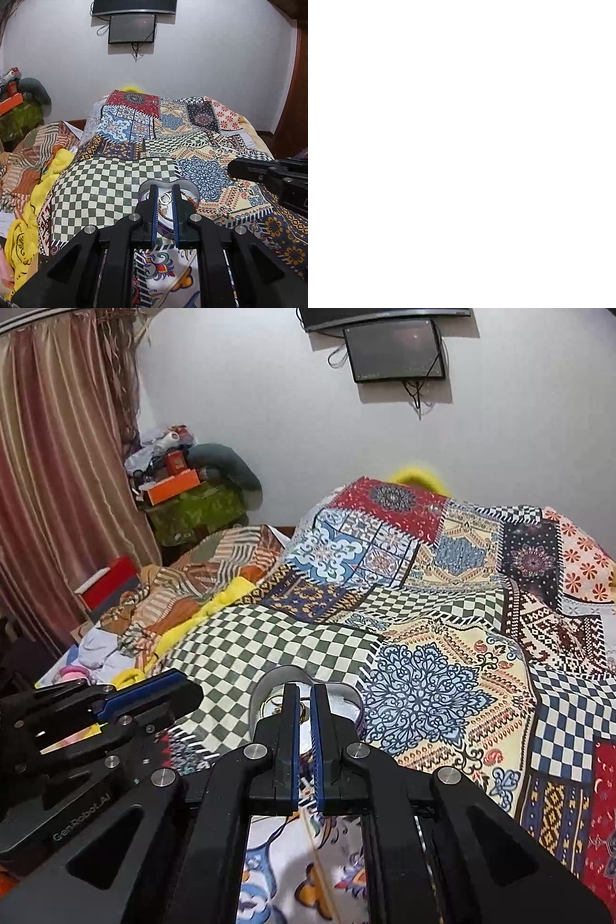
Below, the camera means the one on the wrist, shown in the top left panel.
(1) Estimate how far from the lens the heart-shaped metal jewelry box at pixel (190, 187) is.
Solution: 9.3 inches
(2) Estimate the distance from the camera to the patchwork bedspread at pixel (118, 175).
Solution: 10.8 inches
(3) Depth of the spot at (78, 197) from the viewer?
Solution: 8.8 inches
